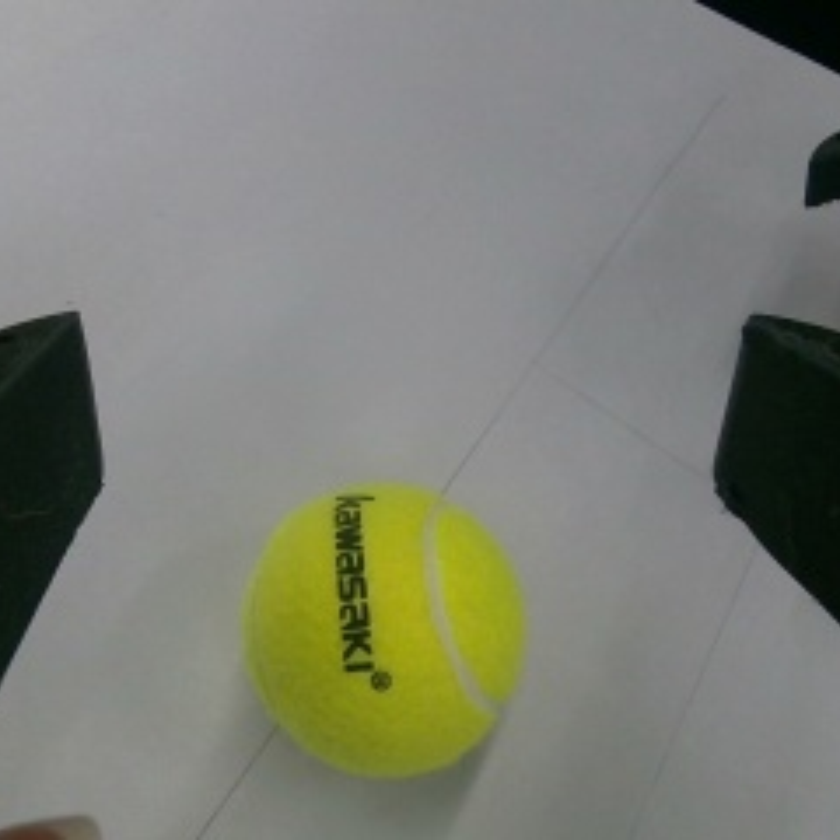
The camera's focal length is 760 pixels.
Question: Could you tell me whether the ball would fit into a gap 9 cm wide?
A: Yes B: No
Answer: A

